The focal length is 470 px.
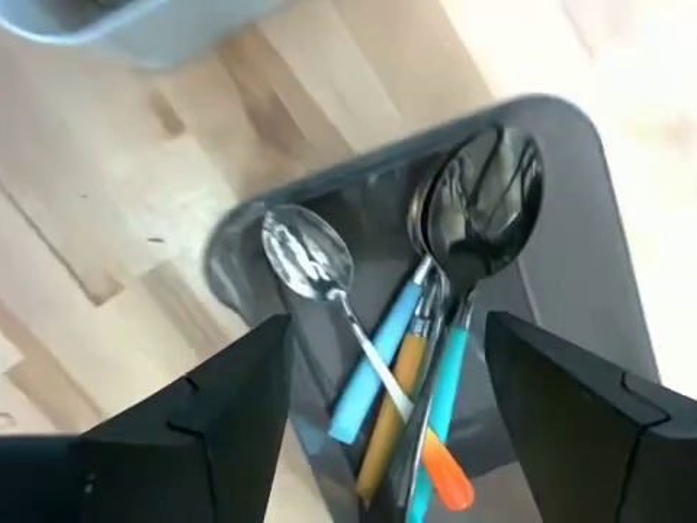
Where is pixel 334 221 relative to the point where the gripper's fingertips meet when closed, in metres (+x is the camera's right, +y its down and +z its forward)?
(-0.019, -0.038, 0.126)

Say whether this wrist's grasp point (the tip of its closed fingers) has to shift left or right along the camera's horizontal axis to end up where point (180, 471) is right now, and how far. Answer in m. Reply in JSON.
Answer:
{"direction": "left", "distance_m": 0.031}

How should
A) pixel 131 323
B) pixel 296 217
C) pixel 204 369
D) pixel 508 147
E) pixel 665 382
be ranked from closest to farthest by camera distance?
pixel 204 369 < pixel 508 147 < pixel 296 217 < pixel 131 323 < pixel 665 382

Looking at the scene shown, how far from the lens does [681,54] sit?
235 mm

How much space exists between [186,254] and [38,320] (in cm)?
7.9

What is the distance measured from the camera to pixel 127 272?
0.232 meters

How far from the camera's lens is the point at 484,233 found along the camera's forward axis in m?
0.199

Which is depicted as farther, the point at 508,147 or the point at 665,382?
the point at 665,382

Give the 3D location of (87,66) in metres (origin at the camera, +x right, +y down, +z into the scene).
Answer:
(-0.119, -0.089, 0.215)

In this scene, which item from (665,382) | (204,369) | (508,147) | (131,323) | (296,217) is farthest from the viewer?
(665,382)

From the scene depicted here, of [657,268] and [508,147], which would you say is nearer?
[508,147]

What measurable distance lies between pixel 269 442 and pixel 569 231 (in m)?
0.211

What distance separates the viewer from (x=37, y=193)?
222 millimetres

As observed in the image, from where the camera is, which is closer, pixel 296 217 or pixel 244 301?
pixel 296 217

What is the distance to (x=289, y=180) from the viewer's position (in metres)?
0.231

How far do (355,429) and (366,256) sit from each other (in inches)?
3.44

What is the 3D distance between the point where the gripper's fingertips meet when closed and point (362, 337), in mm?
132

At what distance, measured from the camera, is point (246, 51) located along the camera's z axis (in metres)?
0.219

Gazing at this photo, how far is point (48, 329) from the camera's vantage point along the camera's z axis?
0.765 ft

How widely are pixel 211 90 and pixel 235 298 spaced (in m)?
0.100

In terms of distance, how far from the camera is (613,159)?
24.1 cm

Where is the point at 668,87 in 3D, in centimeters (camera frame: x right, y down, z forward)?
(16.4, -8.9, 23.7)

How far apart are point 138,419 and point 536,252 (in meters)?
0.224

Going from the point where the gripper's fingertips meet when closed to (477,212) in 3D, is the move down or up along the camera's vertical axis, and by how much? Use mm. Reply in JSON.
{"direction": "up", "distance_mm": 38}

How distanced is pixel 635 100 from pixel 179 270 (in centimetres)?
24.5

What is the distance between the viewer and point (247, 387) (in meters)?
0.073

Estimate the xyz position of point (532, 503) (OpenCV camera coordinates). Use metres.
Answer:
(0.102, 0.134, 0.260)
